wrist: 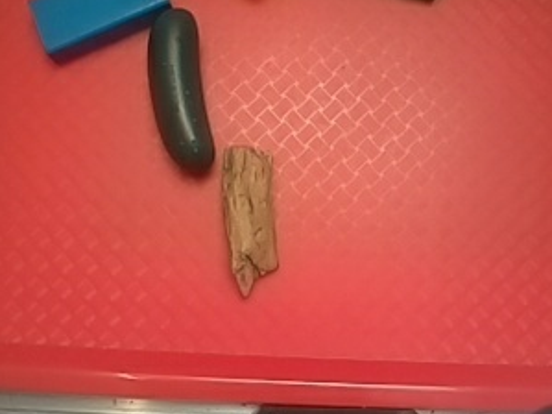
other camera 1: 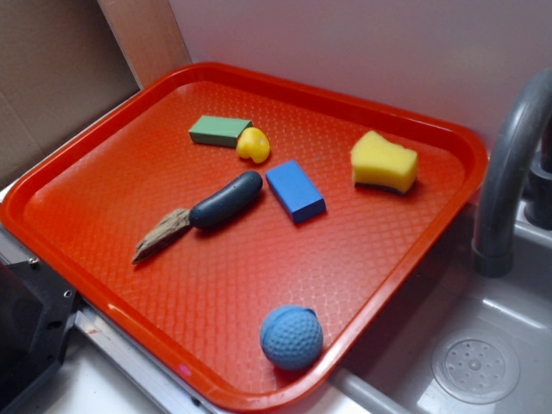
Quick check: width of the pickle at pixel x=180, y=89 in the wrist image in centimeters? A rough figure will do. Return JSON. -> {"estimate_cm": 2}
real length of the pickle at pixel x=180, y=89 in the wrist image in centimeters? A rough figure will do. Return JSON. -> {"estimate_cm": 8}
